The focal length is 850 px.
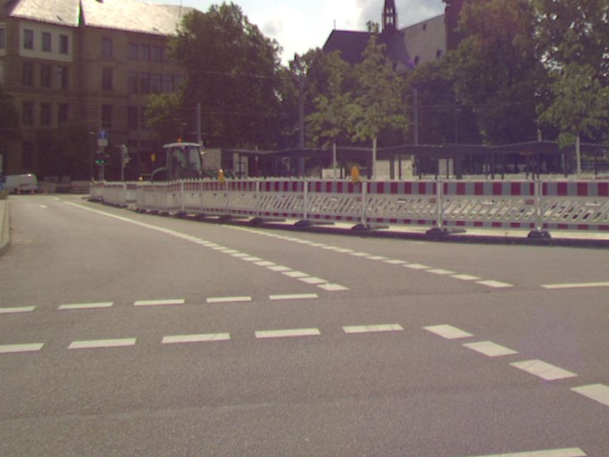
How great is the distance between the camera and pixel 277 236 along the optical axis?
19026 mm

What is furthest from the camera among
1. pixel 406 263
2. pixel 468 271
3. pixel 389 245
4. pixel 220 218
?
pixel 220 218

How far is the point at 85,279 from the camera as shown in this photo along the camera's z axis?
1098cm

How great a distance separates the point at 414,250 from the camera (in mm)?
14549

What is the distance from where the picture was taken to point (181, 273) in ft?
37.6

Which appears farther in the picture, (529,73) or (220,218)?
(529,73)

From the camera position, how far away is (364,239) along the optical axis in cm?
1792

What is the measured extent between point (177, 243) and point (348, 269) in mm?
5930

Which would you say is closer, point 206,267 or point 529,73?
point 206,267

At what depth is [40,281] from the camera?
10879 mm

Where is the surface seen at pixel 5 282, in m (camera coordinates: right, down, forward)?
(-3.46, 0.58, 10.69)

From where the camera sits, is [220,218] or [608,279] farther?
[220,218]

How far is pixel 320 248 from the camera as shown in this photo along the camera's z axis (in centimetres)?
1510

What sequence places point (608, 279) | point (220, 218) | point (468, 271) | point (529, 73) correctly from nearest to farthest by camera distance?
1. point (608, 279)
2. point (468, 271)
3. point (220, 218)
4. point (529, 73)

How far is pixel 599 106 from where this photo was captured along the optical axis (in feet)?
77.8

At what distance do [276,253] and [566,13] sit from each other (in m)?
64.5

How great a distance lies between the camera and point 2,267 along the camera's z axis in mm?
12537

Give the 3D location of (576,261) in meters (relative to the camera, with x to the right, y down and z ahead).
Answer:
(3.99, 0.49, 12.04)

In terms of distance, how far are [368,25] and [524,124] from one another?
174 feet

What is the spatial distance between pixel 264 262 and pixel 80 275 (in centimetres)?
265

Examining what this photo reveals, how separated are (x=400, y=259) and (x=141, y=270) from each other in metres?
3.72

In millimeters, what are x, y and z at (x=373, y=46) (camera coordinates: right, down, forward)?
(2178, -5482, 25780)

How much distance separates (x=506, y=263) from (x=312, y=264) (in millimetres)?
2766
